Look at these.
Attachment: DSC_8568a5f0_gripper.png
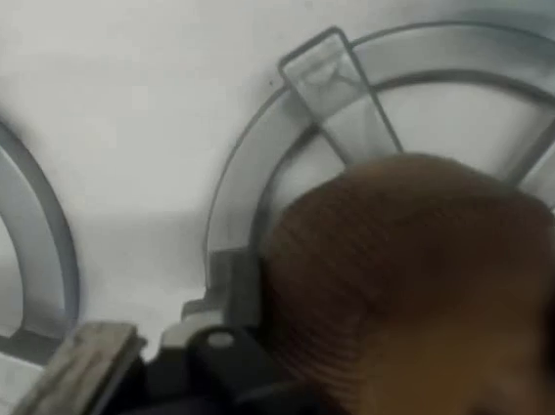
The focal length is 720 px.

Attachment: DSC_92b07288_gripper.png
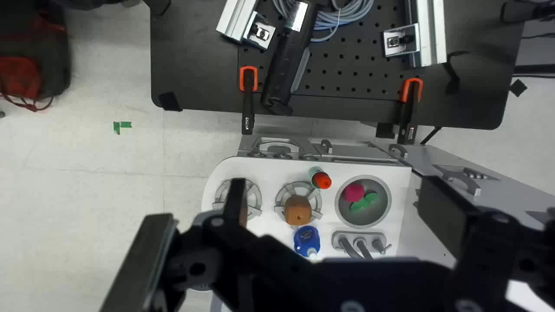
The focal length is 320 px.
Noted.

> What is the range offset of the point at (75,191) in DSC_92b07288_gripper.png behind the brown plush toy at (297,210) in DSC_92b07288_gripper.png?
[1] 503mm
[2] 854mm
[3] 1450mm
1
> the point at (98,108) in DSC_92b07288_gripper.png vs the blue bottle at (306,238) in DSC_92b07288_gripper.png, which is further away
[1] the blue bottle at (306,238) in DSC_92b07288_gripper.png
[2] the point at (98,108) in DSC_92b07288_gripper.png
2
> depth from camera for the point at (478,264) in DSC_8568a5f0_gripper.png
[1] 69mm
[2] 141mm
2
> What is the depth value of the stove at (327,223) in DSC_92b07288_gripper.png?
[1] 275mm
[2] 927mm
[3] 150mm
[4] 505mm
2
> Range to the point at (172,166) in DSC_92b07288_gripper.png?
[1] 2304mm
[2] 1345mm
2
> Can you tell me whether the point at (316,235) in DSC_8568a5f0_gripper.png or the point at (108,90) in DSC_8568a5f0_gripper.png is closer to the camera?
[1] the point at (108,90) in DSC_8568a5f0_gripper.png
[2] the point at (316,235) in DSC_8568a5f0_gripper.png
2
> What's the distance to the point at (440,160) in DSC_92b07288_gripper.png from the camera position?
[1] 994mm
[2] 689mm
1
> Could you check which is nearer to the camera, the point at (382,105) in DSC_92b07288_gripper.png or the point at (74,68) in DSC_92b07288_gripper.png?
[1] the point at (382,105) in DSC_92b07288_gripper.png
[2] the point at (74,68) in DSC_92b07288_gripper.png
1
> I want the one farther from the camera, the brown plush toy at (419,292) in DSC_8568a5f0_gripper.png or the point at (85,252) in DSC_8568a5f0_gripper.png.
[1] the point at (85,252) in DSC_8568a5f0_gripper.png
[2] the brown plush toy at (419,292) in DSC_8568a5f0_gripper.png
1
